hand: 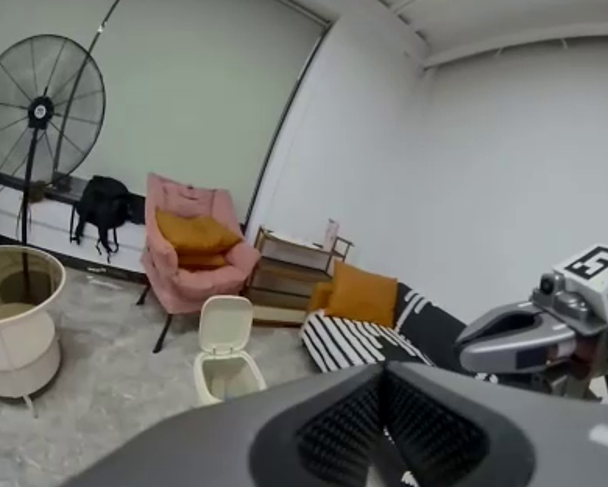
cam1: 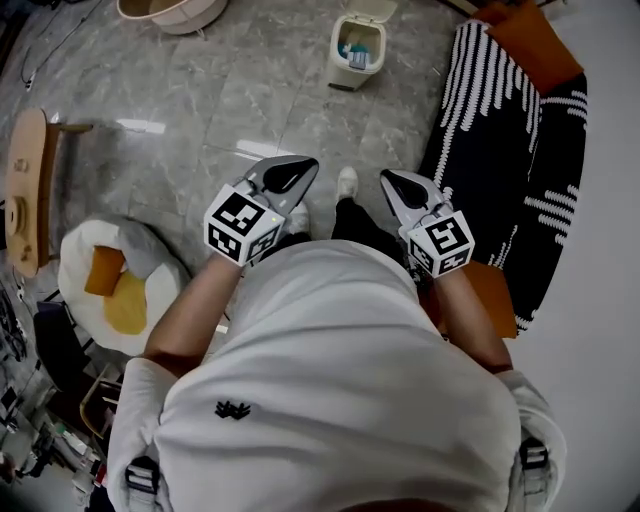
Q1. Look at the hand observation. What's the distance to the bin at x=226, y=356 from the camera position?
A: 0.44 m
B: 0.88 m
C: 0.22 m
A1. B

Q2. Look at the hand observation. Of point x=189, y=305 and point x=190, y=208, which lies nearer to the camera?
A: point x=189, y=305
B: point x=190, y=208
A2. A

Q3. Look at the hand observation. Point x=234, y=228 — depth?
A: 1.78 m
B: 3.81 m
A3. A

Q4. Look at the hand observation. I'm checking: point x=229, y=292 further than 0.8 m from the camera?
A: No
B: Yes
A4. B

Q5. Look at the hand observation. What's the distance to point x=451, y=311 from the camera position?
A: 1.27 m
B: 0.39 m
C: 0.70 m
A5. A

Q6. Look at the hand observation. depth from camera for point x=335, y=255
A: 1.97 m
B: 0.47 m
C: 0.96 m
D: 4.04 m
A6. A

